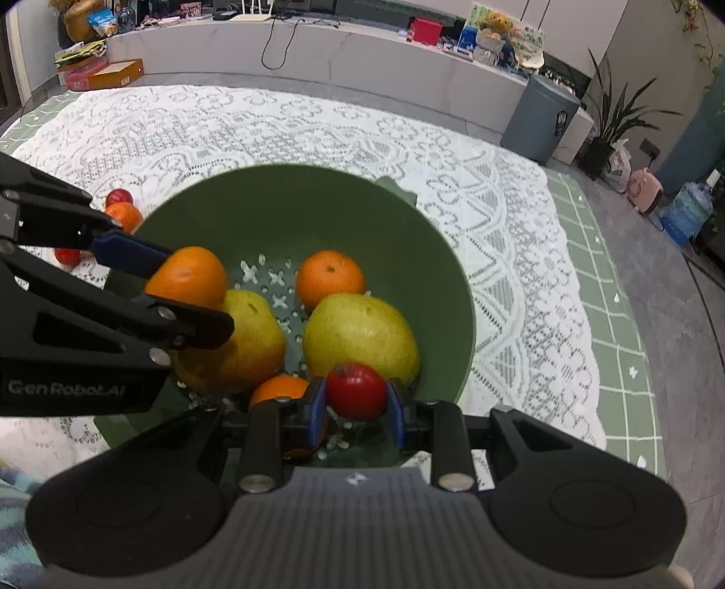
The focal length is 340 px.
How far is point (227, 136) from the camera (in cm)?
36.4
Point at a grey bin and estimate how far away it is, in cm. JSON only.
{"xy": [547, 107], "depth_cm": 106.3}
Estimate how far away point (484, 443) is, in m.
0.090
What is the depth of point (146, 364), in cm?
7.7
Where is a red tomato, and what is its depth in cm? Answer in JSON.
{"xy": [356, 389], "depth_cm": 13.3}
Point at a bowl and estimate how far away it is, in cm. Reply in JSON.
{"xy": [263, 217], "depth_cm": 23.2}
